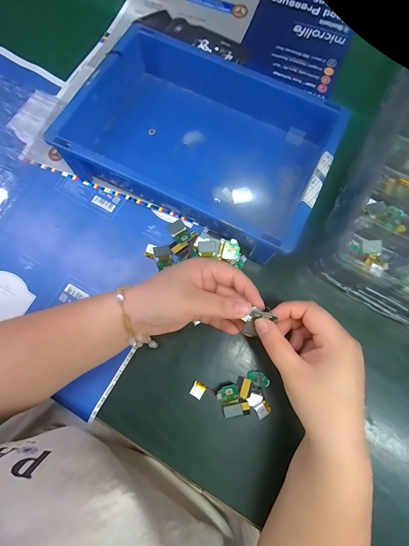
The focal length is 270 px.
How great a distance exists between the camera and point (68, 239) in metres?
0.34

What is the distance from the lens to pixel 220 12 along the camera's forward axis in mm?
455

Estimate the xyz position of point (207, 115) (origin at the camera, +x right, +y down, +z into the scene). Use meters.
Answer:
(0.005, -0.226, 0.388)

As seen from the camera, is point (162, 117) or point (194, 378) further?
point (162, 117)

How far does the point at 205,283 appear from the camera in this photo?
0.27 m

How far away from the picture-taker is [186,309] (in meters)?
0.24

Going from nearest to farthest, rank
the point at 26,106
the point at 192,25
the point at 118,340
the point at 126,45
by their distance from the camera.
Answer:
the point at 118,340 → the point at 126,45 → the point at 26,106 → the point at 192,25

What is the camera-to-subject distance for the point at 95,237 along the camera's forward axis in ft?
1.14

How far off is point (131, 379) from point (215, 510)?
7.43 inches

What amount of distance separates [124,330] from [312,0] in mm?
606

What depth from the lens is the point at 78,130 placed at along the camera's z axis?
1.084 ft

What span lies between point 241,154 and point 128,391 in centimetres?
33.9

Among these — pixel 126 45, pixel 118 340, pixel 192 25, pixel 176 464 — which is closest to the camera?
pixel 118 340

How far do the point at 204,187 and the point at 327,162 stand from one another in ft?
0.48

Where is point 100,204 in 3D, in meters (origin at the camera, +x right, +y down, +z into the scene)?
(-0.138, -0.091, 0.359)

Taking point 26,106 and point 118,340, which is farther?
point 26,106

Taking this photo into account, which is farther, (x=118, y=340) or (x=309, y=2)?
(x=309, y=2)

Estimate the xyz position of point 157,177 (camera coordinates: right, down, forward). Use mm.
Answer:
(-61, -124, 348)

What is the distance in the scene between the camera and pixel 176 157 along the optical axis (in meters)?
0.36

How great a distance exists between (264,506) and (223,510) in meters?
0.10

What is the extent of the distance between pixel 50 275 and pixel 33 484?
0.22m

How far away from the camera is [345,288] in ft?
1.03

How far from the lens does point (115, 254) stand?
0.34 m
